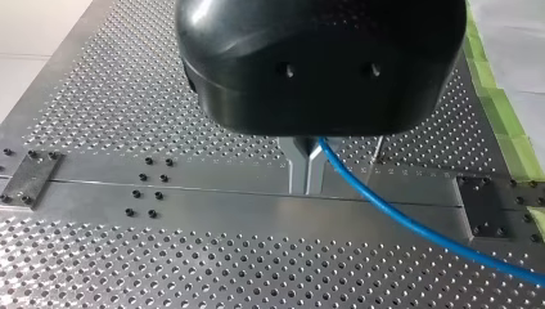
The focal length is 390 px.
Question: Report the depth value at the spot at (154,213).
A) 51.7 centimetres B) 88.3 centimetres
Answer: A

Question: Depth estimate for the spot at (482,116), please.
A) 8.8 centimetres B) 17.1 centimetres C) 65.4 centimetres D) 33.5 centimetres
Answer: C

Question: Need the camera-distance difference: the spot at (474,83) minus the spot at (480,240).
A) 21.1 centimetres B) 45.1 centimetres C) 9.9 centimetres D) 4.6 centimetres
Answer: A

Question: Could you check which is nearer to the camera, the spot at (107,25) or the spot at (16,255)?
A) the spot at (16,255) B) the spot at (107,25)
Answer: A

